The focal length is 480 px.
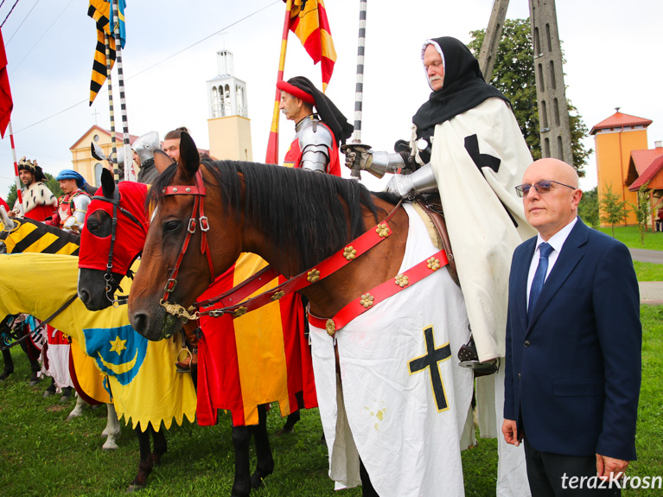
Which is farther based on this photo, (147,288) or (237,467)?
(237,467)

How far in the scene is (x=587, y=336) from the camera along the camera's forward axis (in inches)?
73.0

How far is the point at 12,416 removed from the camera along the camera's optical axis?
590 cm

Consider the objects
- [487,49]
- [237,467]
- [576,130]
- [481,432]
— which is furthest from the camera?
[576,130]

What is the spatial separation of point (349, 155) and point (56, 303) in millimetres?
2785

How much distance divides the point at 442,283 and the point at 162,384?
8.01 feet

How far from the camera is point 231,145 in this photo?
43.6 metres

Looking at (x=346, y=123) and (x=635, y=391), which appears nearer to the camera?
(x=635, y=391)

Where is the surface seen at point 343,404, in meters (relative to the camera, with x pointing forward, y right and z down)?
(2.69, 0.07, 0.88)

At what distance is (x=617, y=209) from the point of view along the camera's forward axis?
78.7 ft

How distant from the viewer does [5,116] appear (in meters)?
8.48

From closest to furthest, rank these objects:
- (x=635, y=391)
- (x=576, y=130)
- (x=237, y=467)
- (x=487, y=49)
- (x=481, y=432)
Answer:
(x=635, y=391)
(x=481, y=432)
(x=237, y=467)
(x=487, y=49)
(x=576, y=130)

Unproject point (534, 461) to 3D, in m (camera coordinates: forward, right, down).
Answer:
(2.05, 0.87, 0.91)

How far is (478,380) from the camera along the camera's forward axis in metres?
2.80

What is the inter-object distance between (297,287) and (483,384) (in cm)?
127

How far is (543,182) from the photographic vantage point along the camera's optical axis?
196 centimetres

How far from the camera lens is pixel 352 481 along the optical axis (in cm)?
279

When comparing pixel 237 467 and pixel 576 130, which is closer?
pixel 237 467

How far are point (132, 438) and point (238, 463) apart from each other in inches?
80.7

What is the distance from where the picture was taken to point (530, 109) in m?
21.7

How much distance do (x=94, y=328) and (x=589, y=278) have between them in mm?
3545

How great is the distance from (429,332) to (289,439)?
3103 mm

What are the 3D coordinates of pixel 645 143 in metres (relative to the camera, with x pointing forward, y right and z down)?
(37.18, 24.45, -8.15)
